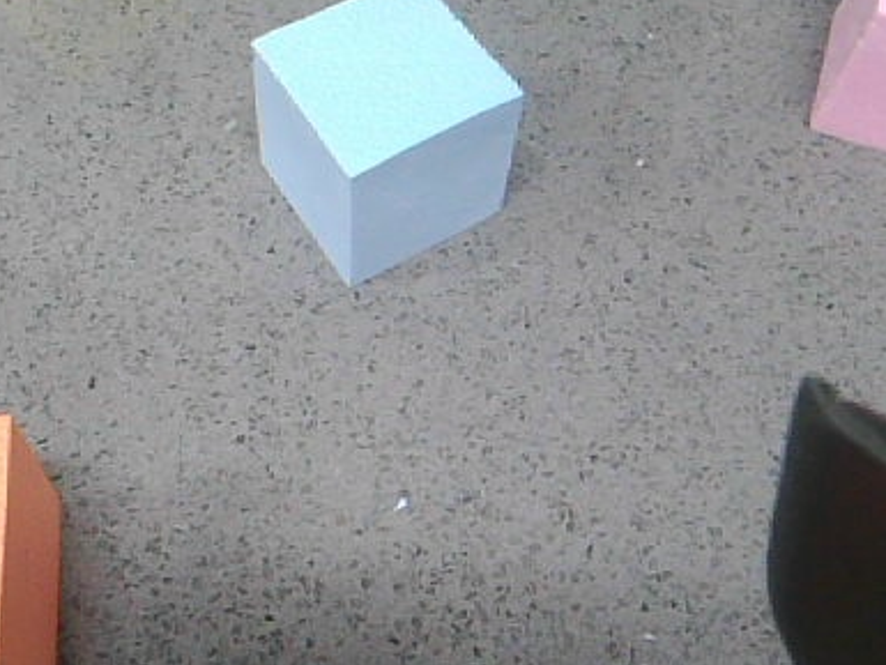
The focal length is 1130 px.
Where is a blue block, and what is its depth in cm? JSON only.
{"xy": [387, 113], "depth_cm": 32.0}
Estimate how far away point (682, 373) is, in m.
0.34
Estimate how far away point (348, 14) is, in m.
0.34
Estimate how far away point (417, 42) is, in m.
0.34
